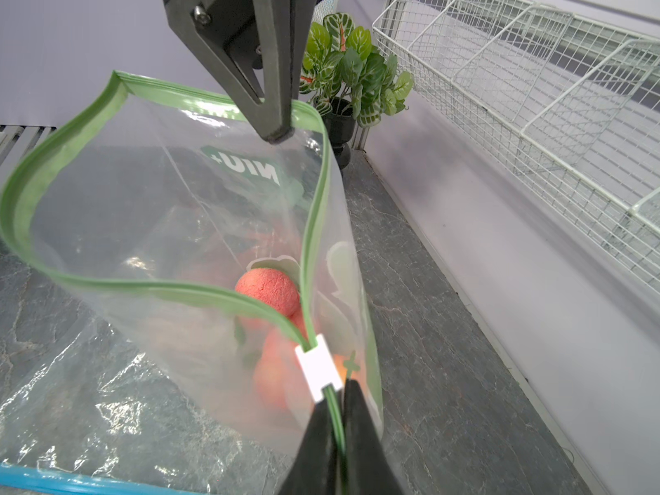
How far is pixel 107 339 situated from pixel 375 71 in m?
0.52

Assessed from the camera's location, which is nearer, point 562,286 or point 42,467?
point 42,467

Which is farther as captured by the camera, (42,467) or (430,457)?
(430,457)

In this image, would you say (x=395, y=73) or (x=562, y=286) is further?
(x=395, y=73)

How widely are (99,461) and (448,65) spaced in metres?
0.74

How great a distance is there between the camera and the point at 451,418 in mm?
375

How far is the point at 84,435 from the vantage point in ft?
0.97

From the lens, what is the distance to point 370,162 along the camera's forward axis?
0.79 meters

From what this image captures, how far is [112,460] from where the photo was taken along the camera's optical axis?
0.29m

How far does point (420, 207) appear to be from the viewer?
63.9cm

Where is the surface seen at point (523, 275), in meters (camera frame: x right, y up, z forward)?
(0.308, -0.041, 0.435)

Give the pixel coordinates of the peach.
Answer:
[267, 291]

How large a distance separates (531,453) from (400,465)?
0.19m

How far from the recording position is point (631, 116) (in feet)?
0.96

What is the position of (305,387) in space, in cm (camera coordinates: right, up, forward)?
(-0.9, -5.0, 10.7)

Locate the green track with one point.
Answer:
(15,201)

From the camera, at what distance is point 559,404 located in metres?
0.40

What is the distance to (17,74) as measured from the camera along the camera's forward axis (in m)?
0.51

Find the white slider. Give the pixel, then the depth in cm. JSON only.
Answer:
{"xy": [319, 373], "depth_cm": 8.4}

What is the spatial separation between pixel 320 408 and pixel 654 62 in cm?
42.4
